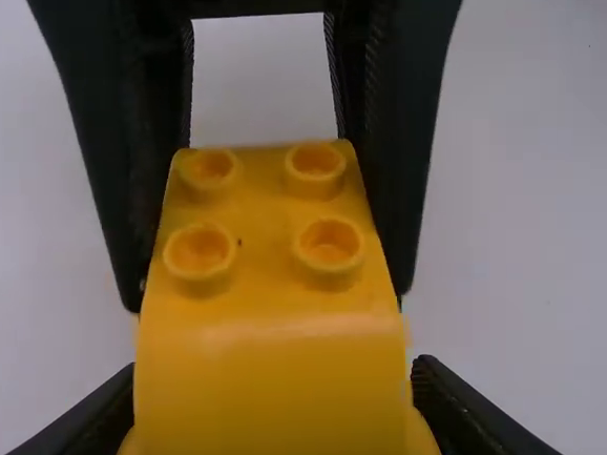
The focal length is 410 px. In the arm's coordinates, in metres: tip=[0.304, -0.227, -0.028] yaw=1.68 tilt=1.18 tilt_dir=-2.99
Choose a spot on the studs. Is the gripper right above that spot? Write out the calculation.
Studs: at (326, 243)
Going straight down, the gripper lands at: (282, 381)
Error right in the picture ≈ 0.010 m
Error up in the picture ≈ 0.000 m
Picture right, in the arm's axes = (cos(yaw), sin(yaw)) = (cos(1.68), sin(1.68)) = (-0.109, 0.994)
Picture up, in the arm's axes = (-sin(yaw), cos(yaw)) = (-0.994, -0.109)
Move = error right * picture right + error up * picture up = 0.010 * (-0.109, 0.994) + 0.000 * (-0.994, -0.109) = (-0.001, 0.010) m
New position = tip + move = (0.304, -0.227) + (-0.001, 0.010) = (0.303, -0.217) m
Length of the move = sqrt((-0.001)^2 + 0.010^2) = 0.010 m
Lined up (within 0.02 m)? 0.010 < 0.02, so yes
